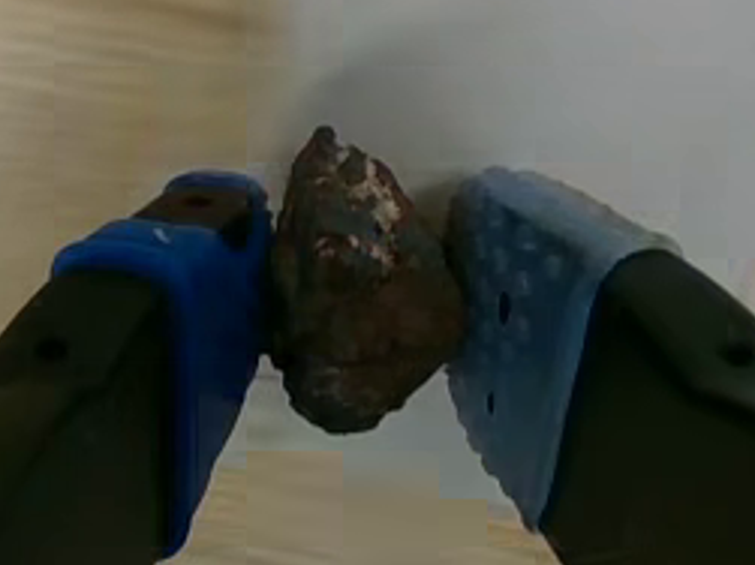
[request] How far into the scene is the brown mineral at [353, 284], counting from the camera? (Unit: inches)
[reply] 5 inches
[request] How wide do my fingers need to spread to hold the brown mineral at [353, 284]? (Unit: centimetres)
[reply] 2 centimetres
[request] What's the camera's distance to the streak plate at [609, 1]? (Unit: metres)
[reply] 0.10 metres
